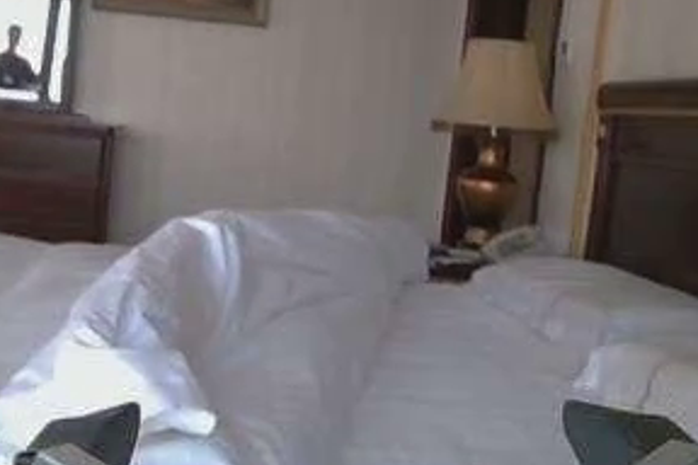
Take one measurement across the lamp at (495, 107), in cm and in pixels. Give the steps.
Real size ≈ 55.8 cm
Edge pixels: (483, 39), (512, 201)
Size in pixels = √((512 - 483)² + (201 - 39)²) = 165 px
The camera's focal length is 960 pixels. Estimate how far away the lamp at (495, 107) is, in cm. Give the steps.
Distance = focal length × real size / size in pixels = 960 × 55.8 / 165 = 324.7 cm
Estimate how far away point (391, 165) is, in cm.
457.2
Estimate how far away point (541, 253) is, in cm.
298.8
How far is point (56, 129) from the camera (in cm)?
390.1
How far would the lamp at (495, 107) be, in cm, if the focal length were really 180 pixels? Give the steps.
Distance = focal length × real size / size in pixels = 180 × 55.8 / 165 = 60.9 cm
